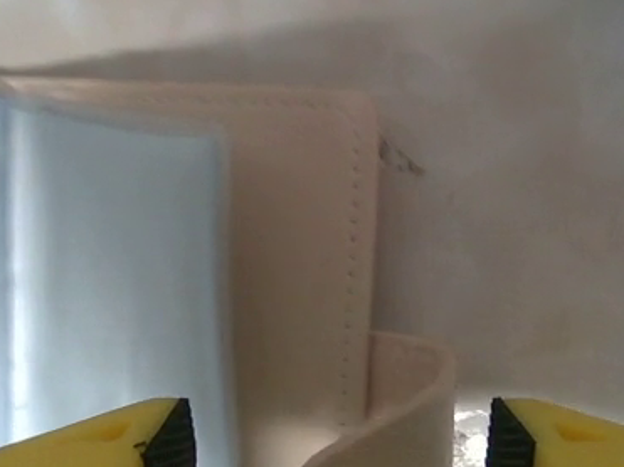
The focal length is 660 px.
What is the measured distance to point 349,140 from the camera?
118mm

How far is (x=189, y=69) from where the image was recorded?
0.416ft

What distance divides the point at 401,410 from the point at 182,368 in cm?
4.4

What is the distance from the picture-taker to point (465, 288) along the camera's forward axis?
121 mm

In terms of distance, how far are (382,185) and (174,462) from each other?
0.059 m

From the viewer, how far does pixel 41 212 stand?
0.438 feet

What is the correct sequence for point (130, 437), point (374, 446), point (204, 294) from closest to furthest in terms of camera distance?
point (130, 437) → point (374, 446) → point (204, 294)

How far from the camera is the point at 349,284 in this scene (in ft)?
0.400

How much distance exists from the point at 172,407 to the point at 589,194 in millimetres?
76

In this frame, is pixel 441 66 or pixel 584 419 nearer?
pixel 584 419

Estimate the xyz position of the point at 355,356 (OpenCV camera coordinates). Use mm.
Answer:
(8, 23, 124)

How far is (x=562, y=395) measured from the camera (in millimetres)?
120

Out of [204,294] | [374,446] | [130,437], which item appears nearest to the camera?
[130,437]

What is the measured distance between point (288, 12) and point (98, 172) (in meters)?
0.047

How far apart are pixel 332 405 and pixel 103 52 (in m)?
0.082

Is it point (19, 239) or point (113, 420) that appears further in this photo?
point (19, 239)

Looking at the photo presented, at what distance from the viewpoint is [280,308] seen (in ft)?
0.407

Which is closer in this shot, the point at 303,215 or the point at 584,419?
the point at 584,419

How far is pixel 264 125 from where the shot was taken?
120 mm

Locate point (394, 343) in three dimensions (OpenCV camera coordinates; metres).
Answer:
(0.015, 0.020, 0.123)

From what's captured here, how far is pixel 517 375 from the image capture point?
121mm

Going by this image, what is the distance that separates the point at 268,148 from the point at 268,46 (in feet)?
0.064

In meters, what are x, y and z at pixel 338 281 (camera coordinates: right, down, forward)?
(0.005, 0.009, 0.122)
